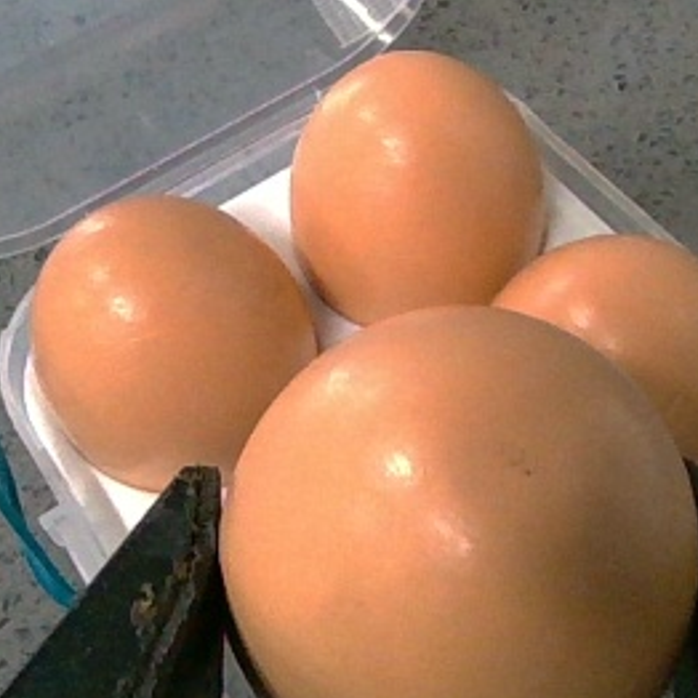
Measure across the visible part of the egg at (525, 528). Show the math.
Real size: about 3.9 cm
Edge pixels: (256, 671), (677, 448)
Size in pixels = sqrt((677 - 256)^2 + (671 - 448)^2) = 476 px
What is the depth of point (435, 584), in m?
0.076
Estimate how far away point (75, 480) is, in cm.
15.9
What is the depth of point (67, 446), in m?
0.162
